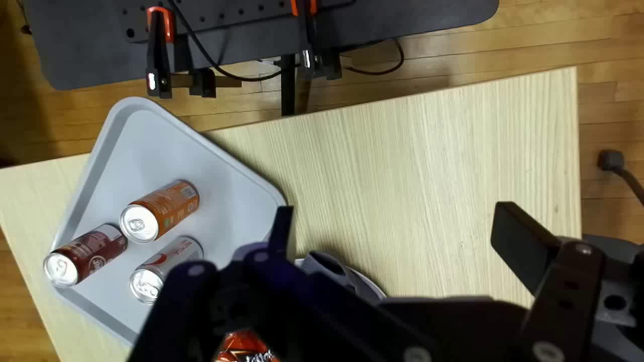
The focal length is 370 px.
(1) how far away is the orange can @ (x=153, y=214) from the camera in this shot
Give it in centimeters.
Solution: approximately 45.8 cm
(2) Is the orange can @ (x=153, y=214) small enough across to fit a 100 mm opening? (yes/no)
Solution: yes
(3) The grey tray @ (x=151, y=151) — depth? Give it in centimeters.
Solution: approximately 55.0 cm
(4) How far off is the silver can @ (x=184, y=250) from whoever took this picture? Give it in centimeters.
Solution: approximately 54.4 cm
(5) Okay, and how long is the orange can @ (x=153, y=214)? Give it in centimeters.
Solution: approximately 11.1 cm
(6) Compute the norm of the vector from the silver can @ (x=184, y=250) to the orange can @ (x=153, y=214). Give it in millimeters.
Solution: approximately 106 mm
